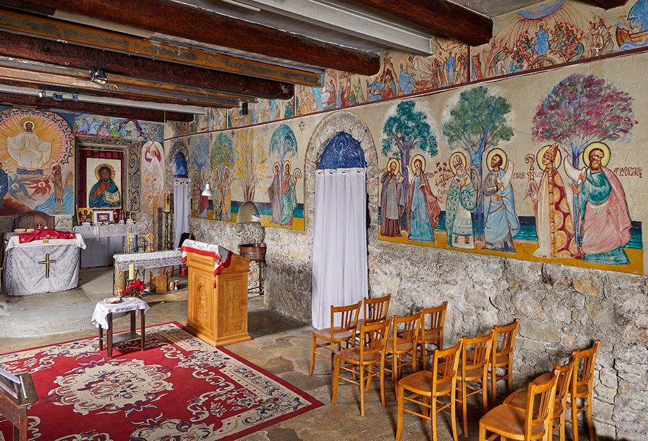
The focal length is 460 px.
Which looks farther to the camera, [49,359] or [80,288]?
[80,288]

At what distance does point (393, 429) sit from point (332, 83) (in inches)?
192

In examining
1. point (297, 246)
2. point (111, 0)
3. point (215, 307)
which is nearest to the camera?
point (111, 0)

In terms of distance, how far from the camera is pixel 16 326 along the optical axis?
23.5 feet

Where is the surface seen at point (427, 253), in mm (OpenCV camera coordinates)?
(1255, 403, 5527)

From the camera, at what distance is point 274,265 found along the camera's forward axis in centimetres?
827

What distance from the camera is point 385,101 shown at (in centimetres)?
605

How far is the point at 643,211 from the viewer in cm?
384

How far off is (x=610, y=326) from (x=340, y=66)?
417 centimetres

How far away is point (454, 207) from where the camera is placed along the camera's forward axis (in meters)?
5.22

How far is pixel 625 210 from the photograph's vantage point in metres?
3.95

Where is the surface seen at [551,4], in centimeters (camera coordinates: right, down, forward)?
(218, -207, 437)

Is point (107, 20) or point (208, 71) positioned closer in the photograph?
point (107, 20)

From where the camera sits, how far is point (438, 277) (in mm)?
5422

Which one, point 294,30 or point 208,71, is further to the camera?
point 208,71

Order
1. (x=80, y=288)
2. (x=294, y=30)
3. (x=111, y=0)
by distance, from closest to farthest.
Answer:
1. (x=111, y=0)
2. (x=294, y=30)
3. (x=80, y=288)

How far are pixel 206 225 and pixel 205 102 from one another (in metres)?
2.83

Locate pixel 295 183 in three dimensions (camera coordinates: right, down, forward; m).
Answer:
(-0.49, -0.63, 7.71)

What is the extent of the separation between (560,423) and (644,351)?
994mm

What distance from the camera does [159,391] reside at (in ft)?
16.2

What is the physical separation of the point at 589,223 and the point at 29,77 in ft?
25.7

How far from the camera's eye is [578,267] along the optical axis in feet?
13.9

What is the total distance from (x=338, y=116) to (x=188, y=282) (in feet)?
11.2
